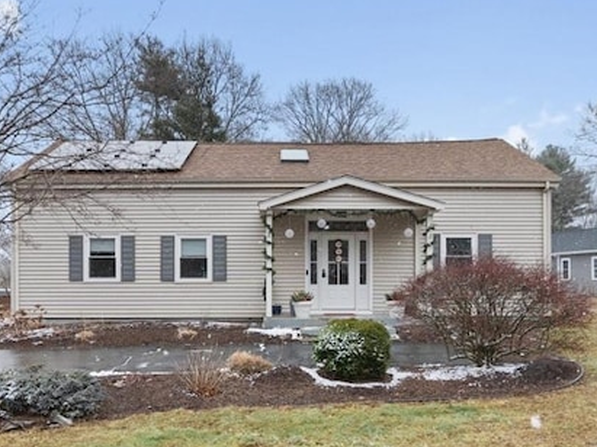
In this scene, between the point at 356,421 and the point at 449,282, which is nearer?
the point at 356,421

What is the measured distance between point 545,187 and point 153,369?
11.3m

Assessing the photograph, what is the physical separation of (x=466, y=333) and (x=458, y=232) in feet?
26.4

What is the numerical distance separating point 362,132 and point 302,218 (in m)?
20.7

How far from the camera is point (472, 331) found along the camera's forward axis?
302 inches

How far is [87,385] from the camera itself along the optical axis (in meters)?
5.84

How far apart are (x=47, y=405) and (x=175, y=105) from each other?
24908 mm

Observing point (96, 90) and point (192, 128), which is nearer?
point (96, 90)

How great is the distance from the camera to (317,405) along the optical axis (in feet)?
19.6

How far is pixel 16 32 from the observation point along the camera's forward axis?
6.59 meters

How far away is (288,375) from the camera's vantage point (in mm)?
7315

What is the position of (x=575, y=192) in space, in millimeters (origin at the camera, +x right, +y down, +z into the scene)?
(20736, -2299, 46094)

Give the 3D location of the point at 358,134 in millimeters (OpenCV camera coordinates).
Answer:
(3386, -5098, 34845)

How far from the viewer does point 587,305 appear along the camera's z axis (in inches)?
300

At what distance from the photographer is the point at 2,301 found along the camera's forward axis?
24.7 metres

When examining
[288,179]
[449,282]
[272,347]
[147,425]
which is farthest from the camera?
[288,179]

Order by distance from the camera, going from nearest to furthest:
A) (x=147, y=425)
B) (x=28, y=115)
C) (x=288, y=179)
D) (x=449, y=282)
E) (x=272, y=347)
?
(x=147, y=425) → (x=28, y=115) → (x=449, y=282) → (x=272, y=347) → (x=288, y=179)

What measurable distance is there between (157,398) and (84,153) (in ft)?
9.36

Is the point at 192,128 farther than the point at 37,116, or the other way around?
the point at 192,128

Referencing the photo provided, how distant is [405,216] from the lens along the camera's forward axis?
15165 mm

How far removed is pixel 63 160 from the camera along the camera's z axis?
6.68 meters

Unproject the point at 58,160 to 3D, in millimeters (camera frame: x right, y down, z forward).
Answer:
(-2661, -700, 6582)

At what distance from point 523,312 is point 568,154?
4407 centimetres
